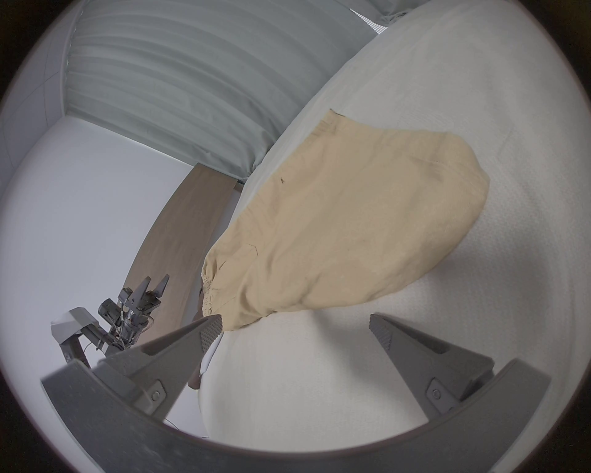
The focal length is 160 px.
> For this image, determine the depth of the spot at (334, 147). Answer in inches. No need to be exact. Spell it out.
Eight inches
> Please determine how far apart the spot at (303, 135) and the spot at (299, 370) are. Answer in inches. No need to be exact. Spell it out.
Twenty-one inches
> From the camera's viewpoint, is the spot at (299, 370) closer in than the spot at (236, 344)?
Yes
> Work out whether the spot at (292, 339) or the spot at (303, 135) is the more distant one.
The spot at (303, 135)
